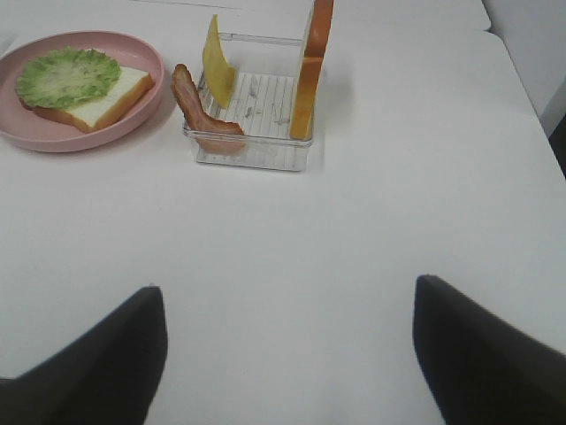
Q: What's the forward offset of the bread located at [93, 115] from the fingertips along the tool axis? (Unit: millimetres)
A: It's 381 mm.
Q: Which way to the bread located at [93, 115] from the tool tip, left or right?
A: Left, judging by the image.
